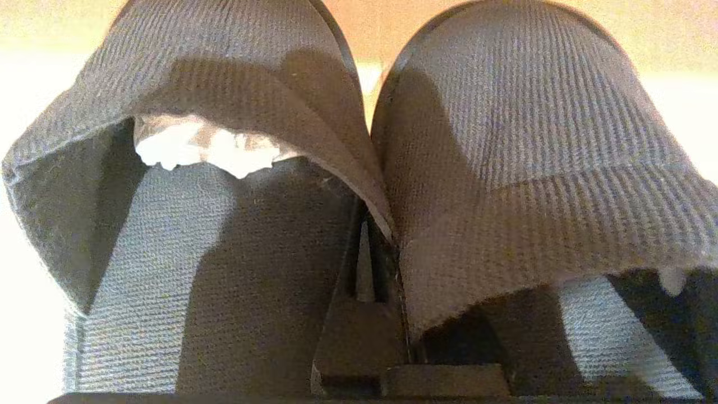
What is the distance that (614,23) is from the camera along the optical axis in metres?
0.27

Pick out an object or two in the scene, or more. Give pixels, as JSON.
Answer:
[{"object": "dark grey-black ribbed fabric slippers", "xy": [504, 168]}]

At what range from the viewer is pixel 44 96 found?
0.771 feet

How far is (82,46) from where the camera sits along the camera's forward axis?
23.7 cm
